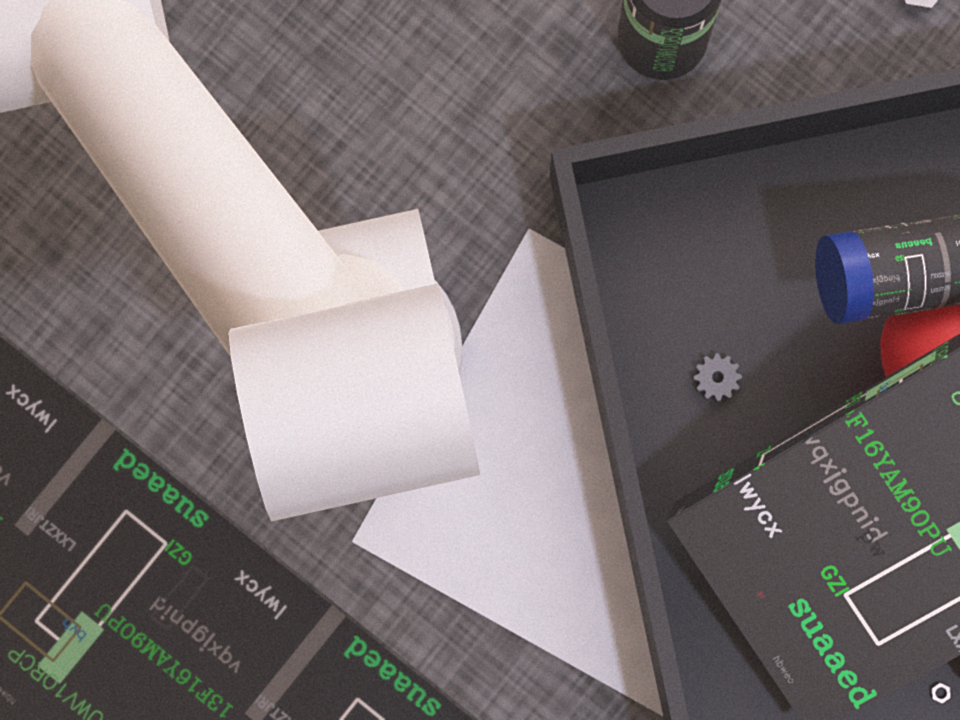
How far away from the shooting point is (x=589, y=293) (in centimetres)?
152.0

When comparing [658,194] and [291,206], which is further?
[658,194]

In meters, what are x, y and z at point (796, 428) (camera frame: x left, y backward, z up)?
(-0.181, -1.582, -0.039)

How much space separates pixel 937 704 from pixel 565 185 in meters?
0.36

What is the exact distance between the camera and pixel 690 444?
158.1cm

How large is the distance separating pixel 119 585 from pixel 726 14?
3.146ft

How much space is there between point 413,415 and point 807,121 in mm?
473

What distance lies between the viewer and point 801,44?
161.5 cm

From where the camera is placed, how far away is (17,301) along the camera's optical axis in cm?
160.0

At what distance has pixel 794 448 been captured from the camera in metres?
1.48

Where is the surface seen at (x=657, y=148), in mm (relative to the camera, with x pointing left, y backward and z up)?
(-99, -1539, 118)

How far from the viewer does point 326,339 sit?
116.6cm

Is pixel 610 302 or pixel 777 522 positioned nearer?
pixel 777 522

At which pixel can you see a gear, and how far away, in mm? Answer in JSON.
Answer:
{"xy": [717, 368], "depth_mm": 1578}

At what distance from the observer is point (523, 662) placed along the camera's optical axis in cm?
157.1

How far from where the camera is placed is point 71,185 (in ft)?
5.28

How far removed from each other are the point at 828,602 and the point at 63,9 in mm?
514
